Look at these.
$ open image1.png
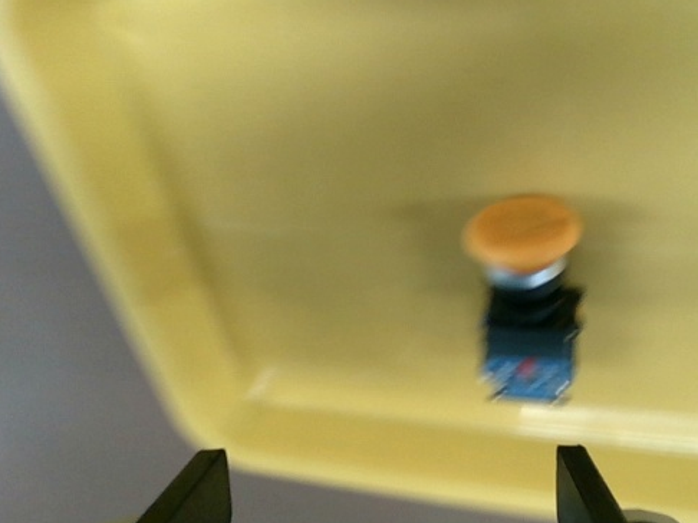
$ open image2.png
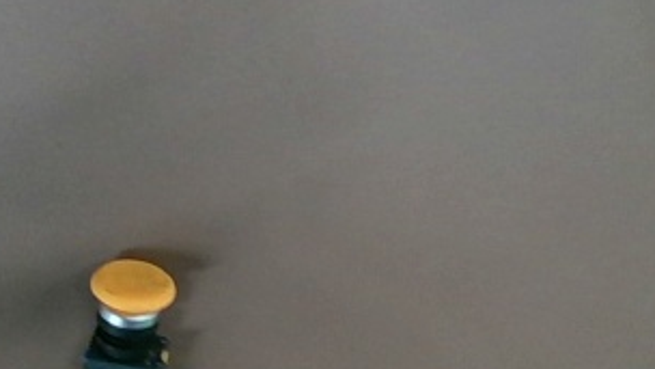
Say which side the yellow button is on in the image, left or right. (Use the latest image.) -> Left.
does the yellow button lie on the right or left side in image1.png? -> Right.
